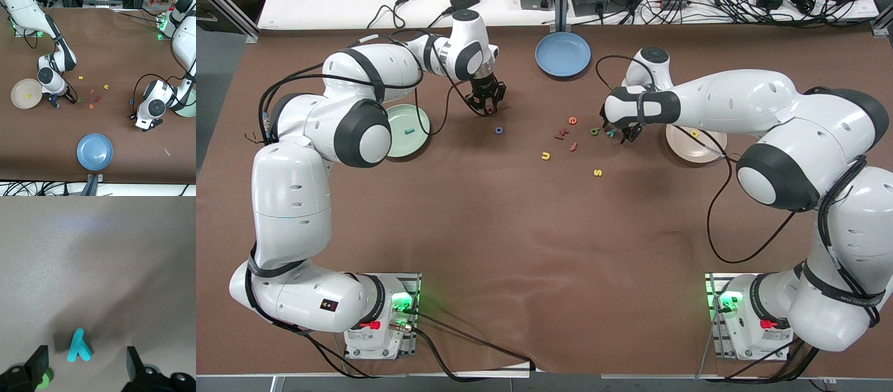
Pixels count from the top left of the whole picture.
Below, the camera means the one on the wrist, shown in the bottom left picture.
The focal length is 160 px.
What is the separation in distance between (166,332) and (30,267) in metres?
0.143

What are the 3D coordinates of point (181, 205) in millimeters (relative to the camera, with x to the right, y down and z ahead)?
(67, -71, 124)

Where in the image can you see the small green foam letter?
(44, 379)

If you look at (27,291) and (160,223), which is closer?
(160,223)

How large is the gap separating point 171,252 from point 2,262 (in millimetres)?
152

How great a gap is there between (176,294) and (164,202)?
3.04 inches

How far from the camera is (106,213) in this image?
13.0 cm

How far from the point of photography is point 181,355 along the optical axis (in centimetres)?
15.7

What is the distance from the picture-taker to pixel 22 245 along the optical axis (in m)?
0.141

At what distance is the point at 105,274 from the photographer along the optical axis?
14.2 cm

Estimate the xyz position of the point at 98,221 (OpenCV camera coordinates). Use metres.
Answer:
(0.000, -0.061, 0.132)

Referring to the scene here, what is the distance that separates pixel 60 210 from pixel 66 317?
9.6 centimetres

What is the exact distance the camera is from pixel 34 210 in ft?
0.436

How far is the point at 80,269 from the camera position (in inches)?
5.62

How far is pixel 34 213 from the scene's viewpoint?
0.439ft

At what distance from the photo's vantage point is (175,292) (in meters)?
0.142
